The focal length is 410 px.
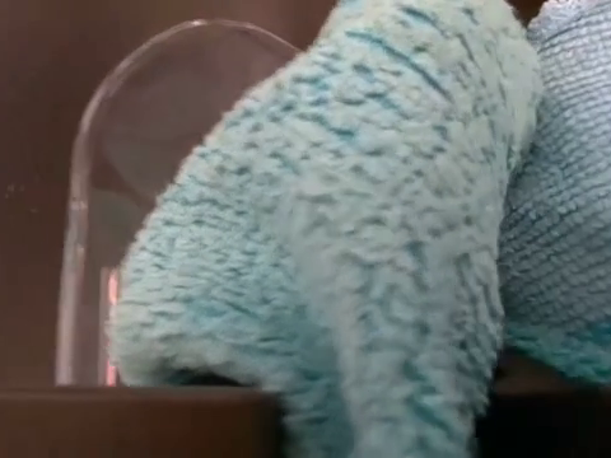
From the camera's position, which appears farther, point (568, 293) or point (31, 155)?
point (31, 155)

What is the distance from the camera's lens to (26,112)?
0.656 feet

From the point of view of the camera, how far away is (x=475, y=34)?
65 millimetres

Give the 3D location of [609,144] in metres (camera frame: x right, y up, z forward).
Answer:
(0.057, 0.016, 0.076)

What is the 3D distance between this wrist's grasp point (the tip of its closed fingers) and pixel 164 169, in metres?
0.12

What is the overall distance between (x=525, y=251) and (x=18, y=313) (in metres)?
0.19

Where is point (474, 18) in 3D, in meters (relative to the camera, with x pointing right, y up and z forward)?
(0.027, 0.034, 0.066)

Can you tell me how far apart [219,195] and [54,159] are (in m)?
0.17

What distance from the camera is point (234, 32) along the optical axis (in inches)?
8.41

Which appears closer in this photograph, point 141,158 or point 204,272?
point 204,272

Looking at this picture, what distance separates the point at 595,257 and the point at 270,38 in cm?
18.6

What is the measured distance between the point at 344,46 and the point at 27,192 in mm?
182

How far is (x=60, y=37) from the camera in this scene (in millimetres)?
213

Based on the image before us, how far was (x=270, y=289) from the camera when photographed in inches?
2.37

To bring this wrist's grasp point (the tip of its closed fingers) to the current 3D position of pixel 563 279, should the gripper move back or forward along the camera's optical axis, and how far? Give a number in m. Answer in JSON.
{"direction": "back", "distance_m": 0.032}

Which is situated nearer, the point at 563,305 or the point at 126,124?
the point at 563,305

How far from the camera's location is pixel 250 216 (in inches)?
2.49

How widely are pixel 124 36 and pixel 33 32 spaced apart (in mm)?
46

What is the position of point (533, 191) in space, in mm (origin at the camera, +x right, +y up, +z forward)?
(46, 7, 81)

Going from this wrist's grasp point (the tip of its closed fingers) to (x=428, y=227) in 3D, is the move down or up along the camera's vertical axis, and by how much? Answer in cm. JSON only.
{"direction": "up", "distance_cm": 2.0}

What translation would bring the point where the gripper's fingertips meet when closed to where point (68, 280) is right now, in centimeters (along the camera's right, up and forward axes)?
(-11.4, -0.2, 6.8)

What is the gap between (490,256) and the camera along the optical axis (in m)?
0.06

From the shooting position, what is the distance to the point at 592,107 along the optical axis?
0.256 ft

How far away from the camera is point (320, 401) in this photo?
0.182ft
